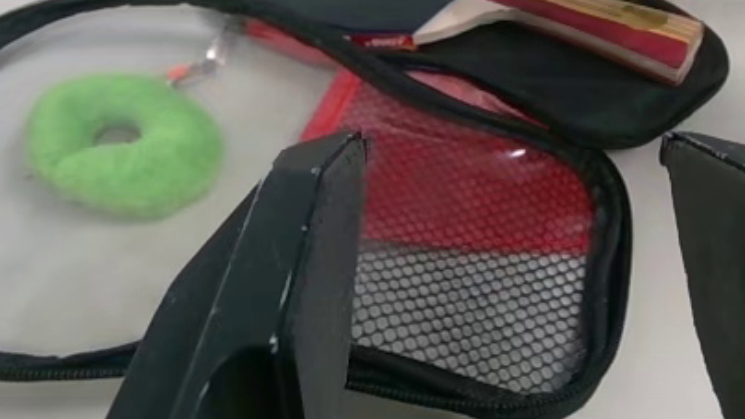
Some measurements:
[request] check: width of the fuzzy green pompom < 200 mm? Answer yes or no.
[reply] yes
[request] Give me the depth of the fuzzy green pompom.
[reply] 249 mm
